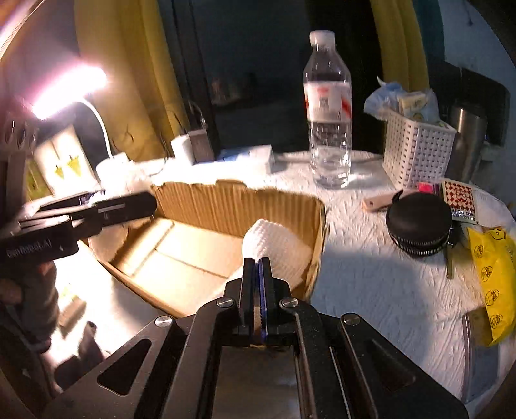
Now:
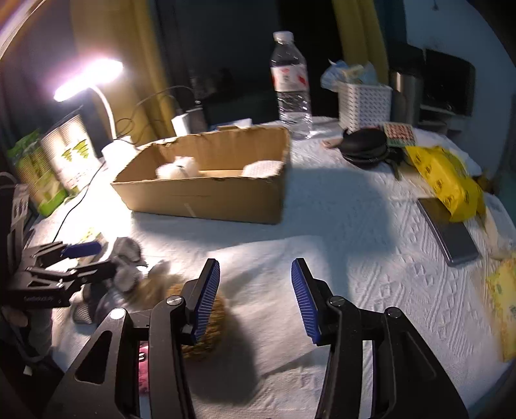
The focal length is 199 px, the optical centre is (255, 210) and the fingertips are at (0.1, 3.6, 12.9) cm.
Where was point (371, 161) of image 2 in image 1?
[427, 253]
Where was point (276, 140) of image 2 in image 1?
[301, 216]
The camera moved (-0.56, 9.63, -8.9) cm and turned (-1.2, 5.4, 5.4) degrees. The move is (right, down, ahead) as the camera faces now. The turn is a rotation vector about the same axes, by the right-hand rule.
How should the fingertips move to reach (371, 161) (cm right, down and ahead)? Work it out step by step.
Match in image 1: (427, 253)
Lens distortion: too large to triangulate
Depth by eye ≈ 25.0 cm
Right of the camera ≈ 17.1 cm
Down from the camera ≈ -7.2 cm
Offset = (right, down, depth) - fingertips = (17.1, -7.2, 25.0) - (0.1, 3.6, 12.9) = (17.0, -10.8, 12.1) cm
Is that point where the fingertips would close? no
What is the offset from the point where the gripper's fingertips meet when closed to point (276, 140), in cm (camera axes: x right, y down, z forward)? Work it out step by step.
Match in image 1: (301, 216)
Lens distortion: small
With the camera's turn undone = (301, 216) rotated by (1.2, -5.4, -5.4) degrees = (282, 208)
Parallax in y = 208 - 140 = 68 px
Pixels from centre = 208 - 210 = -2 px
Depth = (focal length × move down - pixels from centre × move ahead) / parallax = (199 × 9.63 - (-2) × (-8.9)) / 68 = (1916.37 - 17.8) / 68 = 1898.57 / 68 = 27.9 cm
Right of the camera ≈ 3.1 cm
Down from the camera ≈ -10.3 cm
Offset = (right, down, depth) - fingertips = (3.1, -10.3, 27.9) - (0.1, 3.6, 12.9) = (3.0, -13.9, 15.0) cm
Is that point where the fingertips would close? no
